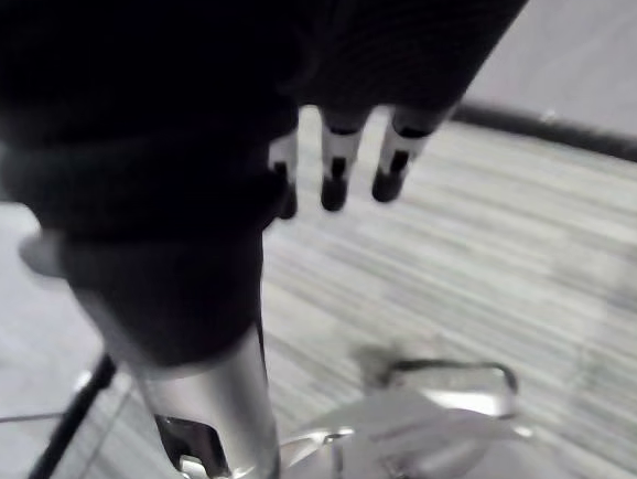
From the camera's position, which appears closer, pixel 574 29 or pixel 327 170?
pixel 327 170

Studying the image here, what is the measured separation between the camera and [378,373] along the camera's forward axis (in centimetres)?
58.2

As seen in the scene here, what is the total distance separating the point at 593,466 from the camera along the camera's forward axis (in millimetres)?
463

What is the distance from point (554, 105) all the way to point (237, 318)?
659 mm

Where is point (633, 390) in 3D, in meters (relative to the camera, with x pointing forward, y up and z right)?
(0.483, -0.223, 0.466)

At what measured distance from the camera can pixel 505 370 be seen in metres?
0.535

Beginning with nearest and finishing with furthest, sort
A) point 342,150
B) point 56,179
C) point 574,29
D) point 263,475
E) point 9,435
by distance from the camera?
point 56,179
point 263,475
point 342,150
point 574,29
point 9,435

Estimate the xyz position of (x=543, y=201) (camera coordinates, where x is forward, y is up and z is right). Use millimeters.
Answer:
(613, 69, 410)

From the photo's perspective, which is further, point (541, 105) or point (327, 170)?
point (541, 105)

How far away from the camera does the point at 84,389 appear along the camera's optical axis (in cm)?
65.6

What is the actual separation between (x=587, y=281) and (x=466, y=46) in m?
0.633

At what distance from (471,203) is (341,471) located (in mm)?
541

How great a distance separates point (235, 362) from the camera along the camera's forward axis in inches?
3.12

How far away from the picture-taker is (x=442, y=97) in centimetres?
9.6

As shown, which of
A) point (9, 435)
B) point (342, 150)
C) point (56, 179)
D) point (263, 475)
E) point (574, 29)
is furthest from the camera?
point (9, 435)

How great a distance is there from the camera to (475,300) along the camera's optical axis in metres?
0.583

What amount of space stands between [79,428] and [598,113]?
1121 mm

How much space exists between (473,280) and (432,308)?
8.7 centimetres

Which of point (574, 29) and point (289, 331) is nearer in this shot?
point (574, 29)

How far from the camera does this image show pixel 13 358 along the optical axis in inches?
20.55

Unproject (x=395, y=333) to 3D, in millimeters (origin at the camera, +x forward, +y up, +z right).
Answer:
(598, -170, 138)

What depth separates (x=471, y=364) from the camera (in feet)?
1.802

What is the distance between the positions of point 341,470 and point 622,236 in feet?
1.992
